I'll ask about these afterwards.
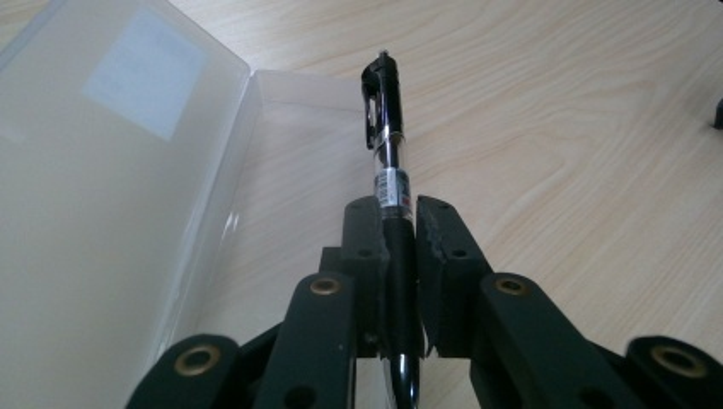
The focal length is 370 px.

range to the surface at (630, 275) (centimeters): 17.5
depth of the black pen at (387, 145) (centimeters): 12.5
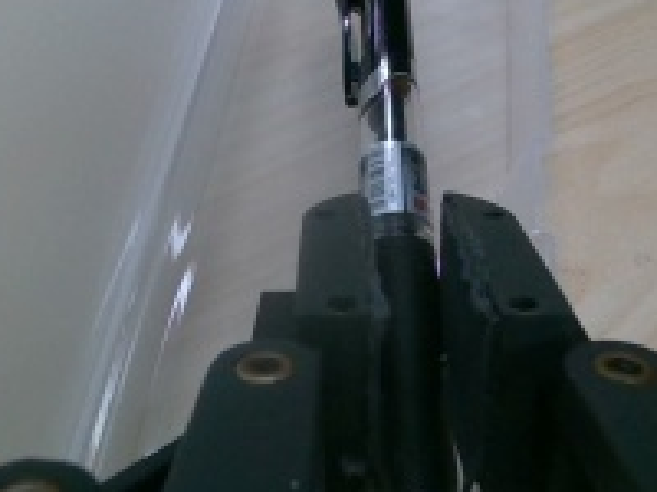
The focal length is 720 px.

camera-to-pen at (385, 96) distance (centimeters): 12.3
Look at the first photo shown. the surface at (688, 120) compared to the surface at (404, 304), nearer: surface at (404, 304)
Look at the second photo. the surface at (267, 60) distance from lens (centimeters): 17.1
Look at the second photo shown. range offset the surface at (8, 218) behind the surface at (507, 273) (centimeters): 2.8
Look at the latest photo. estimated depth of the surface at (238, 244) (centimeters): 14.6
